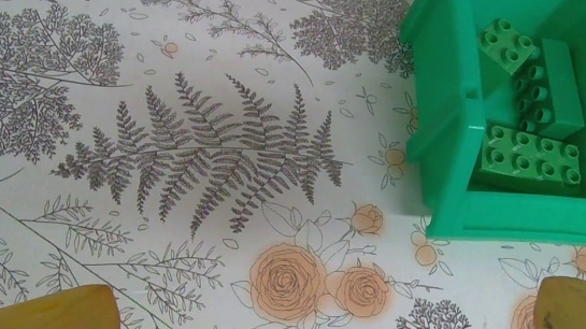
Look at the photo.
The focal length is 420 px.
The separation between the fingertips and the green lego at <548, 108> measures 22.5 cm.
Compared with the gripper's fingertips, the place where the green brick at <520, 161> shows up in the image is higher.
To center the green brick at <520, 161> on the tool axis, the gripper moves 11.8 cm to the right and 4.3 cm down.
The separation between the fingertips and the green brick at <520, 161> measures 19.6 cm.
